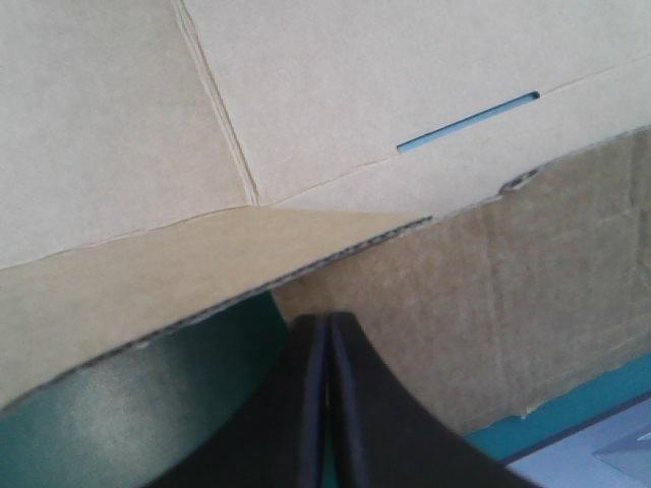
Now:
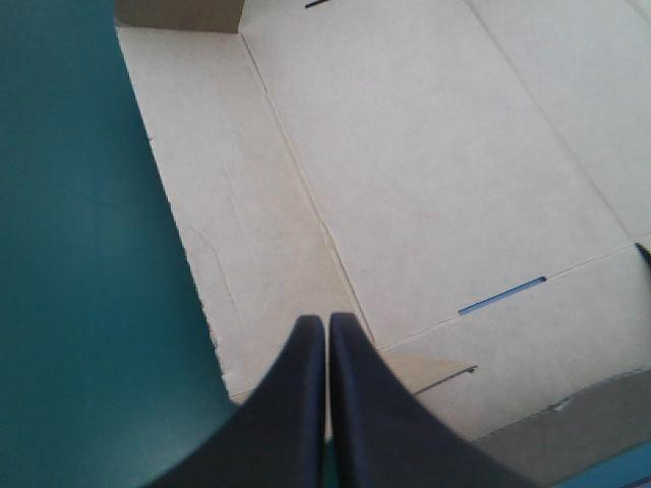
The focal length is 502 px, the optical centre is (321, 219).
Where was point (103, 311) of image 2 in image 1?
out of view
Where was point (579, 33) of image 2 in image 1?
out of view
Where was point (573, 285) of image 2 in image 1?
[580, 103]
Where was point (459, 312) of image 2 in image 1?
[398, 148]
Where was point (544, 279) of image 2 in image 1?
[537, 95]
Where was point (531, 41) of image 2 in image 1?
out of view
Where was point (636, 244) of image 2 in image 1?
out of view
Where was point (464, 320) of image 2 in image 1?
[405, 157]
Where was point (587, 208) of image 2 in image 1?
out of view
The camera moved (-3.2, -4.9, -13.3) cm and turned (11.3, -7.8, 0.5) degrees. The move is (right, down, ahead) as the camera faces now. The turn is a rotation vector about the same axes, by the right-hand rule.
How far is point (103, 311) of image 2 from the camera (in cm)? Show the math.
Match in image 1: out of view, so can't triangulate
Depth by eye: about 35.2 cm
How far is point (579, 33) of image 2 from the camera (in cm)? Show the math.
Match in image 1: out of view, so can't triangulate
Depth by eye: about 37.9 cm
